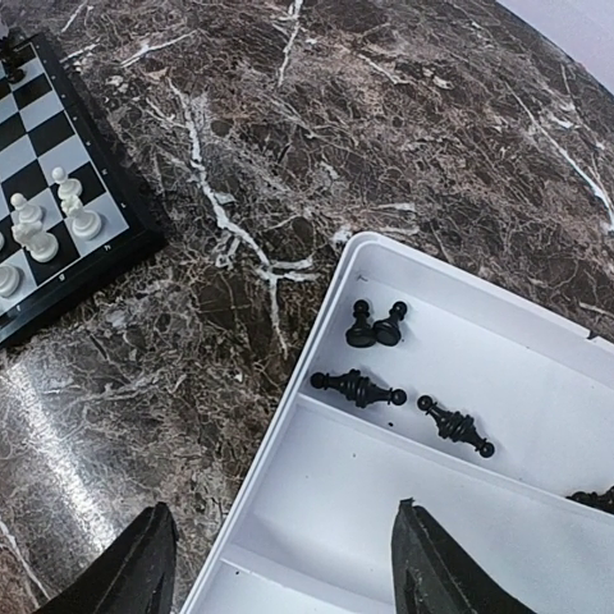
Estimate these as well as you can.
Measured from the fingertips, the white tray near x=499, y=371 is 17 centimeters away.
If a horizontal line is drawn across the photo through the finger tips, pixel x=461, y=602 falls below it.
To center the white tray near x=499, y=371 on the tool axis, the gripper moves 12 centimeters to the right and 4 centimeters down.
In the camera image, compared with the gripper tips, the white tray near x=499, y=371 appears higher.
